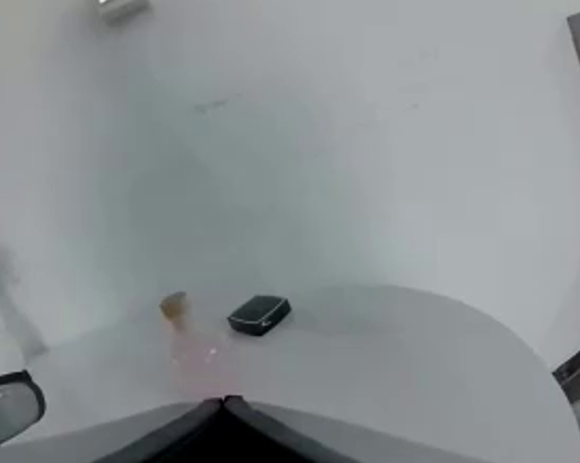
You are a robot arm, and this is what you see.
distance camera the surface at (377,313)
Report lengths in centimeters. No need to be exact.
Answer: 35 centimeters
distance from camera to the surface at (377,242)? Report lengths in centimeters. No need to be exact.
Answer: 62 centimeters
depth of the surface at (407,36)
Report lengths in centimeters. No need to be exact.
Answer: 55 centimeters
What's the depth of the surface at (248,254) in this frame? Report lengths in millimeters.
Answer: 580 millimeters
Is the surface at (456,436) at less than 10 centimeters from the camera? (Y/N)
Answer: N
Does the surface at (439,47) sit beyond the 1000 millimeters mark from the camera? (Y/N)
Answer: N
